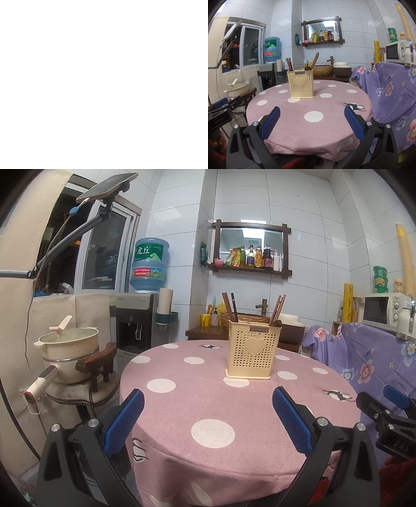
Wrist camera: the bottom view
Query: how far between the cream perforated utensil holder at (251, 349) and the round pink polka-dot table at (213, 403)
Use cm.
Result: ~18 centimetres
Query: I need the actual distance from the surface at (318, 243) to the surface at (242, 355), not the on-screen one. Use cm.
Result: ~157 centimetres
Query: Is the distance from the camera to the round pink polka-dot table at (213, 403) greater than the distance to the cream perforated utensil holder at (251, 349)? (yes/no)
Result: No
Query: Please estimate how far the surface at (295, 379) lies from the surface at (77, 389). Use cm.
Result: ~75 centimetres
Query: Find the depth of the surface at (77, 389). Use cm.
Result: ~42 centimetres
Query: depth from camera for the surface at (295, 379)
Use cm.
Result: ~44 centimetres
